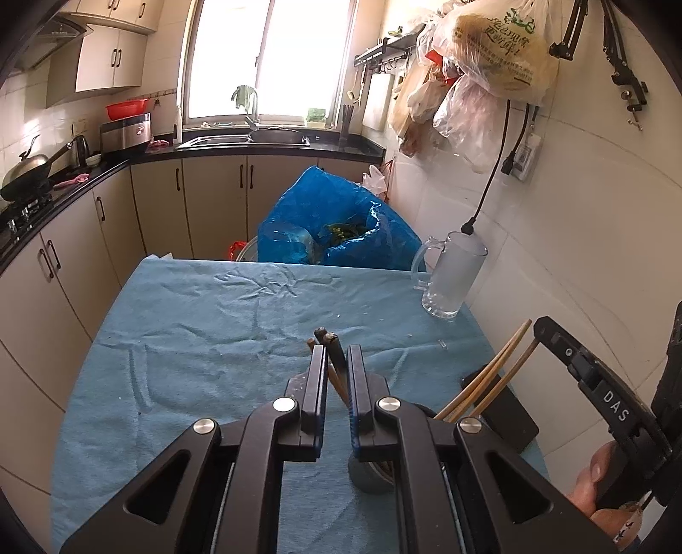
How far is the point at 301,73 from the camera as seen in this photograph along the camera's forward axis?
1380 mm

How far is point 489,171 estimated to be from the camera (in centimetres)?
52.5

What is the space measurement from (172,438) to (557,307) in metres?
0.656

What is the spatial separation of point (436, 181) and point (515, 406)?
29.20 inches

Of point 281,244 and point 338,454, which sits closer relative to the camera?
point 338,454

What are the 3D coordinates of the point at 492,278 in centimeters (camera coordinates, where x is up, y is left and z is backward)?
(1.7, -38.2, -57.2)

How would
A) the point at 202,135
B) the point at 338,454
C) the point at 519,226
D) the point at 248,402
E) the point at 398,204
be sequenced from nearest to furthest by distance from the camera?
the point at 338,454 → the point at 248,402 → the point at 519,226 → the point at 398,204 → the point at 202,135

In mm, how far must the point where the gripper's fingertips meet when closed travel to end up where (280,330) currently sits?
279

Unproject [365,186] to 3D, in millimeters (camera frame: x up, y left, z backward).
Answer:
(456, -123, -1142)

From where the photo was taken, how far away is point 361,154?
4.159ft

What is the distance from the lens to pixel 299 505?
0.663 ft

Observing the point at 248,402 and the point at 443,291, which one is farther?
the point at 443,291

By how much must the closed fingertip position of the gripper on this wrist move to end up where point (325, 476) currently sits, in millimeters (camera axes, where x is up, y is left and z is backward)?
(-178, 14, -105)

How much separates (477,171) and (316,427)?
660mm

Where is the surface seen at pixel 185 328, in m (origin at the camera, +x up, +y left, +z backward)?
(-0.068, 0.239, -0.354)

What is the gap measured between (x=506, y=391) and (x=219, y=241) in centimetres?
154.9

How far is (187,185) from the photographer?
1.181m

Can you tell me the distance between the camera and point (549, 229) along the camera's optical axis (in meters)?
0.394

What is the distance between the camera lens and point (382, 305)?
1.565ft

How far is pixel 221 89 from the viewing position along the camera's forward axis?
4.441 ft

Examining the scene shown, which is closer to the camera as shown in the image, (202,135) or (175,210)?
(175,210)

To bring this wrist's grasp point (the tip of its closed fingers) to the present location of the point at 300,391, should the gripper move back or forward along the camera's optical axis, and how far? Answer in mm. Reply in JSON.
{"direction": "back", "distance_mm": 45}

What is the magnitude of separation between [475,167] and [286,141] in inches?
44.43

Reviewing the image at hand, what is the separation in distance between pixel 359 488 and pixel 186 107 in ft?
7.289

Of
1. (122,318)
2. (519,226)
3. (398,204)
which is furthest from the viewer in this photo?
(398,204)

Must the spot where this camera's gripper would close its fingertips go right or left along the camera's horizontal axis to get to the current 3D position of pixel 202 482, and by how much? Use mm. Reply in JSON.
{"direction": "left", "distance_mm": 32}

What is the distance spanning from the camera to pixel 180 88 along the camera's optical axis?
46.88 inches
